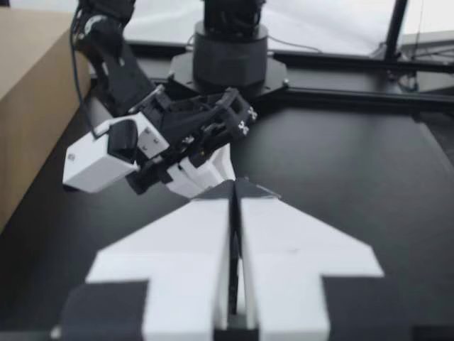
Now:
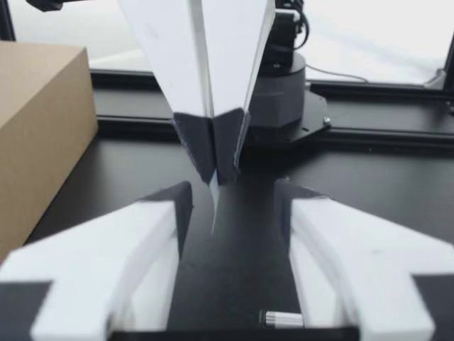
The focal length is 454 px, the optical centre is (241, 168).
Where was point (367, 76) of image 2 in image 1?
[321, 47]
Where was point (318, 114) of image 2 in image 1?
[279, 77]
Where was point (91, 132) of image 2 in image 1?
[84, 90]
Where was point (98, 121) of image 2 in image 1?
[91, 80]
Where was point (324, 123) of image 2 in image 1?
[283, 84]
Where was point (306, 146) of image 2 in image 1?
[268, 103]
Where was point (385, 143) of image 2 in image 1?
[334, 100]
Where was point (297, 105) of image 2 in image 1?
[261, 68]
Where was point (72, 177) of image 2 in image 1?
[71, 124]
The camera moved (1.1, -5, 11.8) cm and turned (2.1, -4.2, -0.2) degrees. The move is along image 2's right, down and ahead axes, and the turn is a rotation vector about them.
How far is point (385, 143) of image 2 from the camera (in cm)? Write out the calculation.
Match in image 1: (334, 100)
Lens distortion: small
Corrected for the turn = (334, 100) rotated by (-2.1, 4.2, 0.2) degrees = (369, 116)
Shift in y = 116 - 143 = -27 px
Pixels from centre = 116 - 168 = -52 px
Depth = (focal length · move down - pixels from centre · move ahead) / shift = (454 · (-5) - (-52) · 11.8) / (-27) = (-2270 - (-613.6)) / (-27) = -1656.4 / (-27) = 61.3 cm
